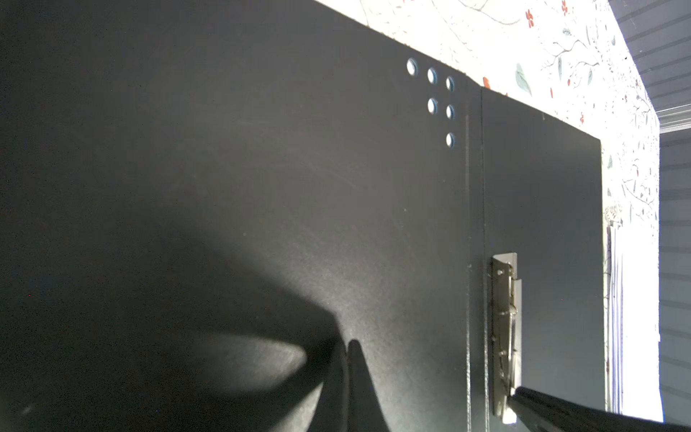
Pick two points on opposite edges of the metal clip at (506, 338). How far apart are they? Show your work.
True size ~ 1.8 cm
Edges: (491, 338), (520, 338)
Apparent size = 520 - 491 = 29 px
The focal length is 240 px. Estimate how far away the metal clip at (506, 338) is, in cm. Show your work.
Depth = focal length * true size / apparent size = 240 * 1.8 / 29 = 14.9 cm
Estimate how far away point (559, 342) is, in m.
0.203
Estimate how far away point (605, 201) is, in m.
0.312
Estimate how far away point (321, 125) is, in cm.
9.6
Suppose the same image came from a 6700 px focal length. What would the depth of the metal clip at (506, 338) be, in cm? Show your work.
Depth = focal length * true size / apparent size = 6700 * 1.8 / 29 = 415.9 cm
